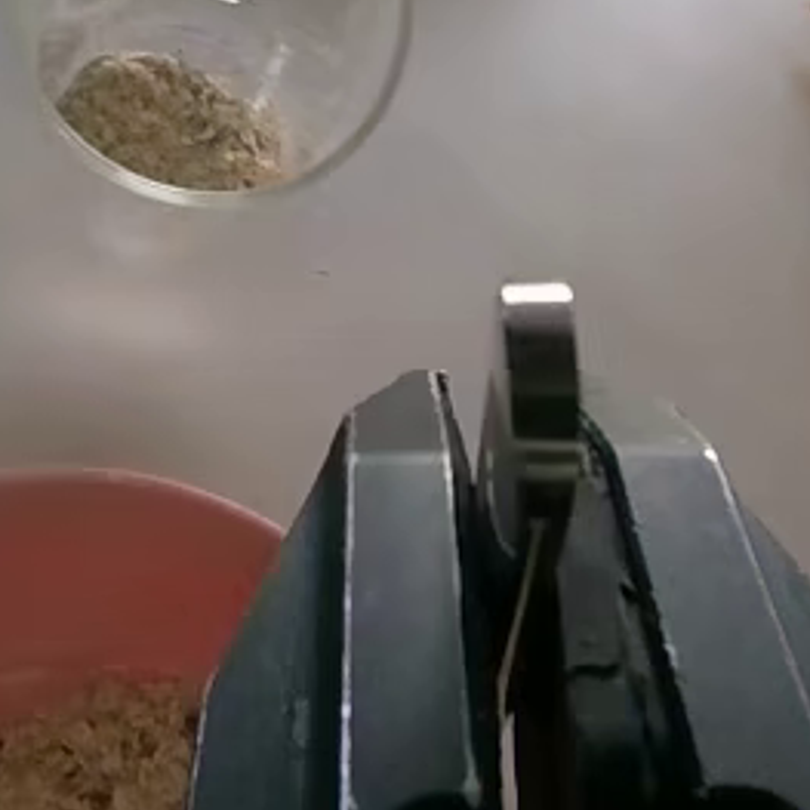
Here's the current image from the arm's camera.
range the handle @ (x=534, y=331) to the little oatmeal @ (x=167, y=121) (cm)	26.4
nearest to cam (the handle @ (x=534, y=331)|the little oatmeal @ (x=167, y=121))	handle
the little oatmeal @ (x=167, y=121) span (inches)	2.3
